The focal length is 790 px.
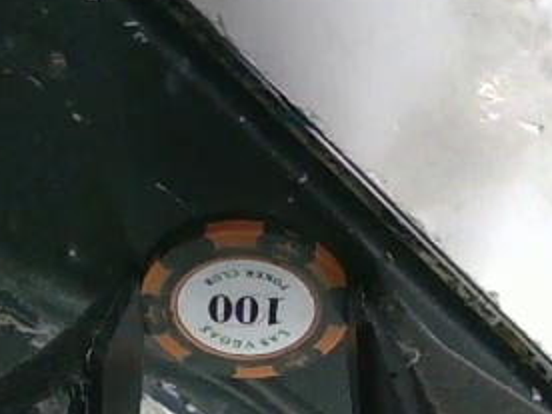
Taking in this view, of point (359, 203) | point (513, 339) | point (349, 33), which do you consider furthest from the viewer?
point (513, 339)

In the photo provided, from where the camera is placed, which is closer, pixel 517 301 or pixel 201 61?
pixel 201 61

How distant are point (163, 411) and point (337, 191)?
68 millimetres

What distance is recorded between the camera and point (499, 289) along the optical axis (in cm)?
14.6

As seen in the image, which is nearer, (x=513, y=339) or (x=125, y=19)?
(x=125, y=19)

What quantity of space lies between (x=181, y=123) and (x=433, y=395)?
0.060 metres

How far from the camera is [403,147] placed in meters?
0.126

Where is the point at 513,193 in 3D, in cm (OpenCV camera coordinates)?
(4.0, -0.2, 13.1)

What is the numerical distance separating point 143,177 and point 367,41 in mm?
44

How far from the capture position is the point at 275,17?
4.41 inches

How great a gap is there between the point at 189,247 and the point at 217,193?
1.2 centimetres

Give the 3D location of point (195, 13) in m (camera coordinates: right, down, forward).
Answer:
(-0.012, -0.028, 0.113)

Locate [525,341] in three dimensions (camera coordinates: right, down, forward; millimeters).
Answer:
(50, 27, 156)

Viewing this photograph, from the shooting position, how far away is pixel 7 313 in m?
0.150

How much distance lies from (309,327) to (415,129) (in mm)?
46

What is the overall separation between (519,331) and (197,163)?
73 millimetres

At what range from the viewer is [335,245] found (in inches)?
5.57

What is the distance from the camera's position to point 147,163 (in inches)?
5.10

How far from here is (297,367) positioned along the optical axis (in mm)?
154

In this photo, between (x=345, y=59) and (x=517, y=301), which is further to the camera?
(x=517, y=301)

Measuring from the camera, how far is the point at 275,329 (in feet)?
0.487

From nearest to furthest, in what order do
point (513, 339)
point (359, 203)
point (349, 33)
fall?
point (349, 33), point (359, 203), point (513, 339)

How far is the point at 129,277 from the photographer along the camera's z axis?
146 millimetres
